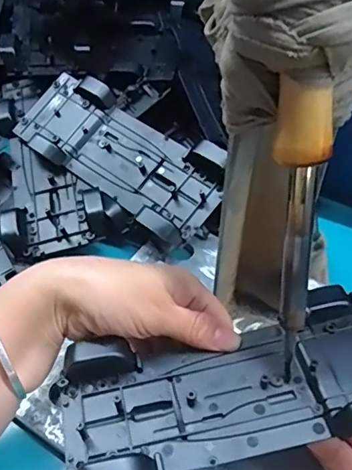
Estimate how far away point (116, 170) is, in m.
0.411
